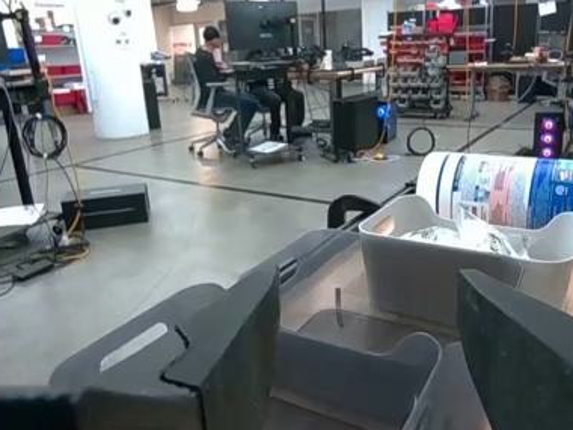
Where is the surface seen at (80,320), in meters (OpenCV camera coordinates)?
(-0.757, 0.390, 1.874)

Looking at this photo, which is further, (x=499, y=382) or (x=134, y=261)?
(x=134, y=261)

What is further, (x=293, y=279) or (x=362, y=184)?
(x=362, y=184)

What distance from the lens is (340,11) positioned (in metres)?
4.42

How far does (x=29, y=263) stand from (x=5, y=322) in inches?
18.82

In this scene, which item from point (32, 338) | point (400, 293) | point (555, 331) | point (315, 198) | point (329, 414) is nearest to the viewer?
point (555, 331)

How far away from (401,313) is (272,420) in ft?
0.44

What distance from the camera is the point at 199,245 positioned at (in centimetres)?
230.7

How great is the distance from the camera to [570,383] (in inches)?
2.47

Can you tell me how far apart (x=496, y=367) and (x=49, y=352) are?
6.199 feet

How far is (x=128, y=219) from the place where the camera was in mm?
2784

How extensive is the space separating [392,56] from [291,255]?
13.070 feet

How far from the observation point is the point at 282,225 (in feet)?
7.82

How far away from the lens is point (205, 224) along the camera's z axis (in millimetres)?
2518

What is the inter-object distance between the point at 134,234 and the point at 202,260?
20.65 inches

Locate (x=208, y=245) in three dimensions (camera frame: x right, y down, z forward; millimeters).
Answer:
(-352, 138, 2292)

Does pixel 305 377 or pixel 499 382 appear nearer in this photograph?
pixel 499 382

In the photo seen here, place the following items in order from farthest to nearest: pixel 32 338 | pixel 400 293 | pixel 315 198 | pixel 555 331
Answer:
pixel 315 198 > pixel 32 338 > pixel 400 293 > pixel 555 331

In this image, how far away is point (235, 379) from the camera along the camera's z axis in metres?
0.07

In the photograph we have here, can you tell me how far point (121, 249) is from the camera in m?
2.38

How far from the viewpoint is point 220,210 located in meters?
2.66

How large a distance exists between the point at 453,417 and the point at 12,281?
7.621 feet

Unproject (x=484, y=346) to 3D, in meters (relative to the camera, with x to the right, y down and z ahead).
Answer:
(0.037, 0.024, 0.088)
